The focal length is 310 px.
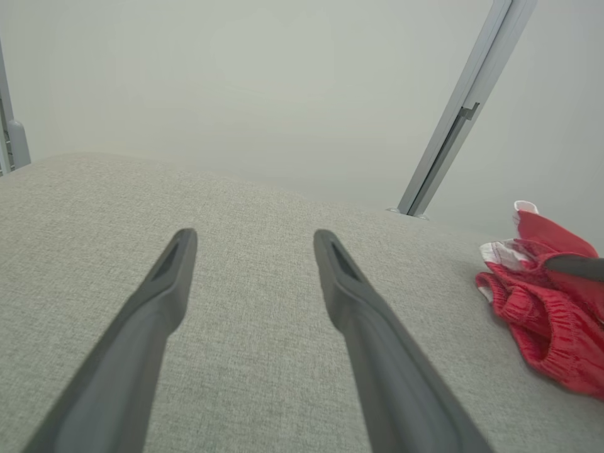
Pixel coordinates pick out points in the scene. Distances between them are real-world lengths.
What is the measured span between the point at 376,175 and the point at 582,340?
53.8 cm

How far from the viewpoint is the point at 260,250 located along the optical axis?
288 millimetres

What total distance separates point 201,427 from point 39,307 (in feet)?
0.43

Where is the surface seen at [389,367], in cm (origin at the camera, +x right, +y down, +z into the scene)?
(1.7, 2.8, 6.4)

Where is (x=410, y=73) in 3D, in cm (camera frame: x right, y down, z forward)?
(20.9, -29.8, 61.0)

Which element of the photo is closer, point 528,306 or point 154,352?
point 154,352

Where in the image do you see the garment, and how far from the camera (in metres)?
[567, 320], 0.232 metres

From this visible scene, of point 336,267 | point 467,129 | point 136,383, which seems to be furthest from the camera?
point 467,129

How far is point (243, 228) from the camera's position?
31.4 cm

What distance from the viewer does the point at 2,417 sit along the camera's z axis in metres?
0.13

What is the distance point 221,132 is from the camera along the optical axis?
0.68 meters

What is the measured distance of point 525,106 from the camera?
63.8 cm

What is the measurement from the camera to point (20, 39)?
0.58m

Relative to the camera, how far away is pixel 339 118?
0.66 m

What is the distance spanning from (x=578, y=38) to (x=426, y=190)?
37.3 centimetres

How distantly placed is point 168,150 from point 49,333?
617mm

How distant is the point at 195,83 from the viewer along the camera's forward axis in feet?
2.06

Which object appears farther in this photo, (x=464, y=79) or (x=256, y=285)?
(x=464, y=79)
